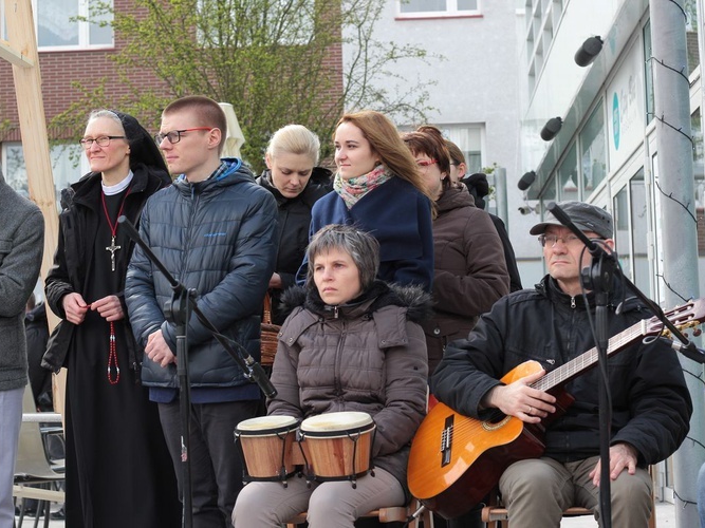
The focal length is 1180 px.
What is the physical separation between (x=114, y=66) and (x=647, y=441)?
62.7ft

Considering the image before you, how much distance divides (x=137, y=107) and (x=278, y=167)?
495 inches

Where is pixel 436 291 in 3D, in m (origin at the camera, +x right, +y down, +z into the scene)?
(0.42, 0.14, 5.93)

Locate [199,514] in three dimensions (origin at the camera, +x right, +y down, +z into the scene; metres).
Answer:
(-0.70, 1.14, 5.38)

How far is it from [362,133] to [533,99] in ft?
45.5

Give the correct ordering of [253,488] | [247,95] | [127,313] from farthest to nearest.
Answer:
[247,95]
[127,313]
[253,488]

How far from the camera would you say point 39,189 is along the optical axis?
24.7 feet

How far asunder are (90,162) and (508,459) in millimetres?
2621

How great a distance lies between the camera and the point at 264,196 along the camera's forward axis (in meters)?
5.61

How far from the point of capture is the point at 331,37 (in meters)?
18.5

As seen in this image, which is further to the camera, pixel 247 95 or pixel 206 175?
pixel 247 95

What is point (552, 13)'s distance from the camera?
16880 millimetres

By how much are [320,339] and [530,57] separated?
15816 millimetres

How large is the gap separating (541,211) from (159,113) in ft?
23.4

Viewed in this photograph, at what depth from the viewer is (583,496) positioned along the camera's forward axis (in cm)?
470

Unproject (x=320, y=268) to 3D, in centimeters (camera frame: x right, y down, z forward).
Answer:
(-14, 2, 528)

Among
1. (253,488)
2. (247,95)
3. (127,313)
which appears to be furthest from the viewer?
(247,95)

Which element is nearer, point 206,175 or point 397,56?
point 206,175

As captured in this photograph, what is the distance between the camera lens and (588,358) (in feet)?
14.6

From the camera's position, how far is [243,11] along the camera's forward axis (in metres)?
17.6

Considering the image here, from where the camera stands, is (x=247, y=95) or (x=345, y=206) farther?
(x=247, y=95)

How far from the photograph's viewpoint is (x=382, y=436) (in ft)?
16.2

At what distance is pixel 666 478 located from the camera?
10.4m
